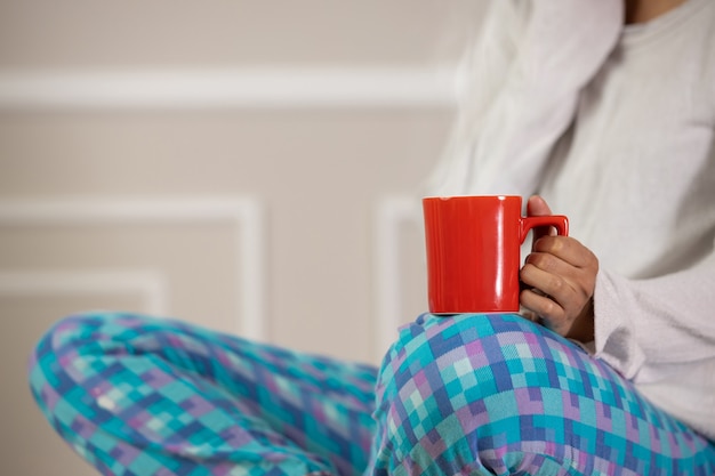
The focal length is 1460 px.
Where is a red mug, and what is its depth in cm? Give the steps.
Location: (477, 251)
Endpoints: (439, 313), (512, 196)
Span in pixels = √((512 - 439)² + (313 - 196)²) = 138 px
Physical span ≈ 11.5 cm
Depth = focal length × physical span / span in pixels = 1460 × 11.5 / 138 = 121.7 cm
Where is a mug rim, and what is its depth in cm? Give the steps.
Location: (471, 196)
Endpoints: (423, 198), (521, 196)
Span in pixels = √((521 - 423)² + (198 - 196)²) = 98 px
Physical span ≈ 8.3 cm
Depth = focal length × physical span / span in pixels = 1460 × 8.3 / 98 = 123.7 cm
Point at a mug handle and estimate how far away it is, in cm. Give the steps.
Location: (544, 222)
Endpoints: (521, 226), (568, 223)
Span in pixels = √((568 - 521)² + (226 - 223)²) = 47 px
Physical span ≈ 4.0 cm
Depth = focal length × physical span / span in pixels = 1460 × 4.0 / 47 = 124.3 cm
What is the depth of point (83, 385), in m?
1.48
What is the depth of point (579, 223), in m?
1.60
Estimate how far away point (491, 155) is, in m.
1.72
